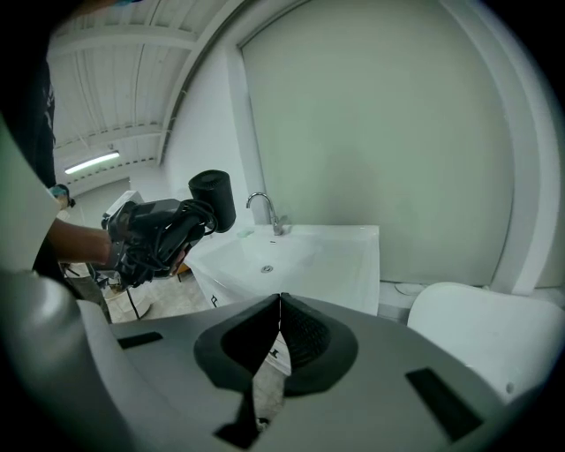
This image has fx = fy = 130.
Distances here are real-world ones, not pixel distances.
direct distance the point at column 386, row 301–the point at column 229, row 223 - 78 centimeters
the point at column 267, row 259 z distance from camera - 74 centimeters
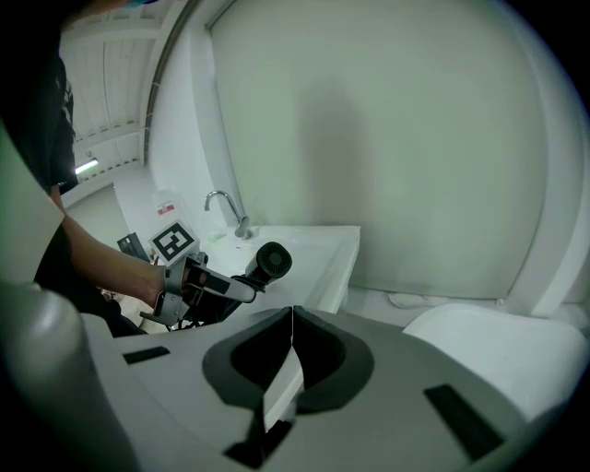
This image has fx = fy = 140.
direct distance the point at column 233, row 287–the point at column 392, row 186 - 53 centimeters
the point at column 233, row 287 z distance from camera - 19 centimeters
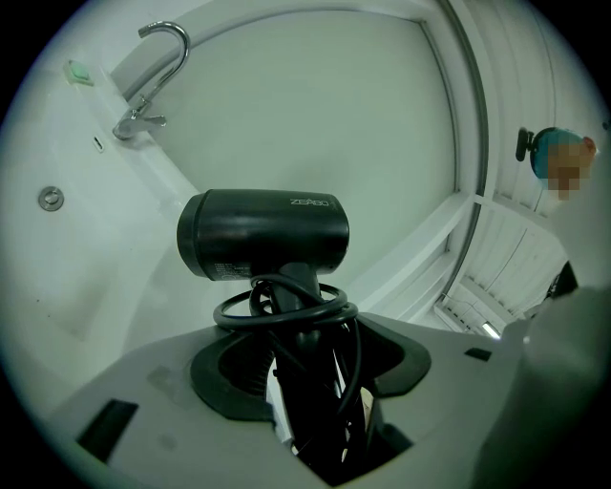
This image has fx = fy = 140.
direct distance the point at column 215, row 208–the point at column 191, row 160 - 48 centimeters
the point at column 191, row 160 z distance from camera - 36 centimeters
